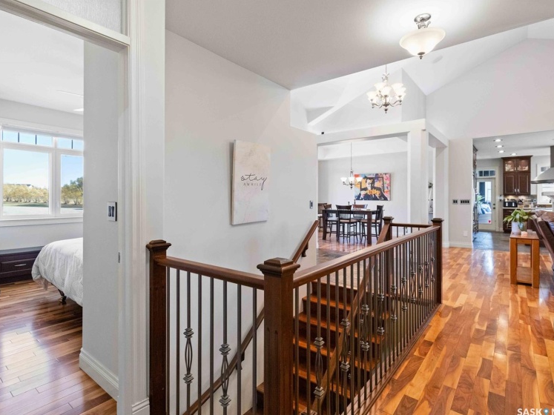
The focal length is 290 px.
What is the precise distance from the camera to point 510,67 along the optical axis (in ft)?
23.2

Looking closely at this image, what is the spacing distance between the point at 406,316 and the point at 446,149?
6.67m

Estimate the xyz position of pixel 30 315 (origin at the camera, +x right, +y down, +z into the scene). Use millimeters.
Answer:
(-2830, 1238, 3250)

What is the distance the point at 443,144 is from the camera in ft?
24.5

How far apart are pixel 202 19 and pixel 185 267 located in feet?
6.31

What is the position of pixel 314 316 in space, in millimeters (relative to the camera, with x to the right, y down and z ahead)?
(445, 1333, 3618)

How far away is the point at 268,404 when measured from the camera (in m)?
1.20

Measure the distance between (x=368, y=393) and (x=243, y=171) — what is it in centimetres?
220

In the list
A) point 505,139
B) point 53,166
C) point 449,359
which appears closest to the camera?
point 449,359

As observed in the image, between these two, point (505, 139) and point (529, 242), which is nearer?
point (529, 242)

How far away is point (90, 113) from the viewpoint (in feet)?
7.30

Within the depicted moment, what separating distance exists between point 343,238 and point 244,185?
206 inches

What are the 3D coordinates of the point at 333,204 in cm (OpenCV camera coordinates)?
(212, -10, 1129)

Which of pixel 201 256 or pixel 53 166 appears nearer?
pixel 201 256

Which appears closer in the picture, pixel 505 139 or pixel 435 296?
pixel 435 296

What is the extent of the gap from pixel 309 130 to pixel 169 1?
729cm

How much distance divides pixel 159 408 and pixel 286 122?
10.7 ft

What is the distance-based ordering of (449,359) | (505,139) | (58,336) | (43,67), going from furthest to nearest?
(505,139) > (43,67) > (58,336) > (449,359)

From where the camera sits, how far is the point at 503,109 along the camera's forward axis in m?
7.14

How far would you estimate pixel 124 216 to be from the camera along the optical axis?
1679 mm

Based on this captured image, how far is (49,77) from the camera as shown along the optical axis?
3.72 metres

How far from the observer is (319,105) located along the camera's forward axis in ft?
29.1

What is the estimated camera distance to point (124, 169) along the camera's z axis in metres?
1.66
